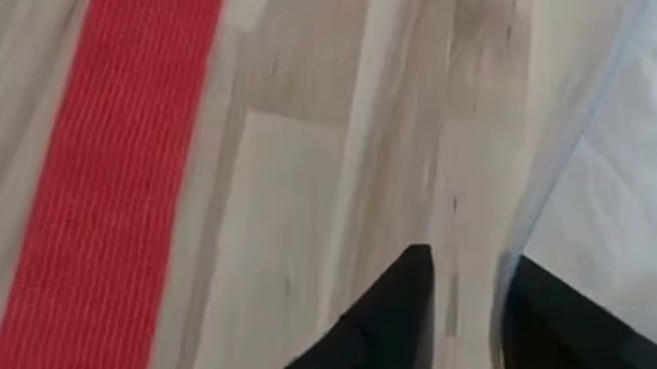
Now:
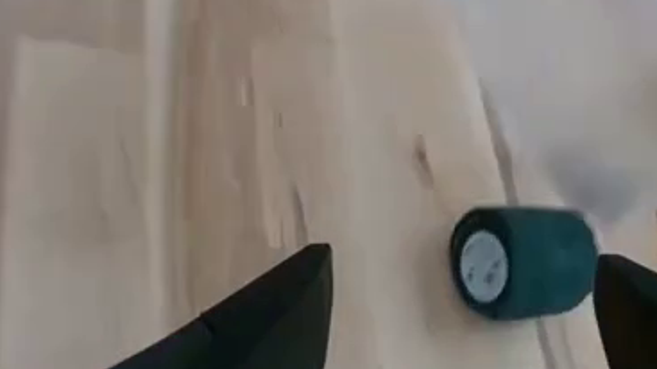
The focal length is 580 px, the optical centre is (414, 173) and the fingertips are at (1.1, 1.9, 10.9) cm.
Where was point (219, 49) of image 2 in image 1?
[412, 126]
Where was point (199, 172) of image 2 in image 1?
[373, 248]
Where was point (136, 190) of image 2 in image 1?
[317, 258]
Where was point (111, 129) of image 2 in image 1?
[307, 200]
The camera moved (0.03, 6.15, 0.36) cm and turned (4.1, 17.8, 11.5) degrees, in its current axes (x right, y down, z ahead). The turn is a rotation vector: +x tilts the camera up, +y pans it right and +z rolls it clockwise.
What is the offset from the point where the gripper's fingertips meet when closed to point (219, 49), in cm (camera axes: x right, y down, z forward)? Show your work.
Same point in image 1: (412, 126)
Lens distortion: small
Without the rotation = (412, 126) rotated by (-4.1, -17.8, -11.5) degrees = (221, 186)
Shift in y = 186 − 49 = 137 px
Pixels from centre = 186 − 173 = 13 px
Depth = (focal length × move down − pixels from centre × move ahead) / shift = (580 × 6.15 − 13 × 0.36) / 137 = (3567 − 4.68) / 137 = 3562.32 / 137 = 26.0 cm
Right of the camera = (x − centre x) × depth / focal length = (219 − 414) × 26.0 / 580 = -8.7 cm
Down from the camera = (y − centre y) × depth / focal length = (49 − 173) × 26.0 / 580 = -5.6 cm
From the fingertips = (right, down, depth) − fingertips = (-8.7, -5.6, 26.0) − (1.1, 1.9, 10.9) = (-9.8, -7.5, 15.1) cm
If I closed now, would that point be between the fingertips? no
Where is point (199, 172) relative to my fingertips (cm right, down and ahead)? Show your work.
Same point in image 1: (373, 248)
Lens distortion: small
Without the rotation = (373, 248) rotated by (-4.1, -17.8, -11.5) degrees = (203, 324)
Shift in y = 324 − 172 = 152 px
Pixels from centre = 324 − 173 = 151 px
Depth = (focal length × move down − pixels from centre × move ahead) / shift = (580 × 6.15 − 151 × 0.36) / 152 = (3567 − 54.36) / 152 = 3512.64 / 152 = 23.1 cm
Right of the camera = (x − centre x) × depth / focal length = (199 − 414) × 23.1 / 580 = -8.6 cm
Down from the camera = (y − centre y) × depth / focal length = (172 − 173) × 23.1 / 580 = 0.0 cm
From the fingertips = (right, down, depth) − fingertips = (-8.6, 0.0, 23.1) − (1.1, 1.9, 10.9) = (-9.7, -1.9, 12.2) cm
If I closed now, would that point be between the fingertips? no
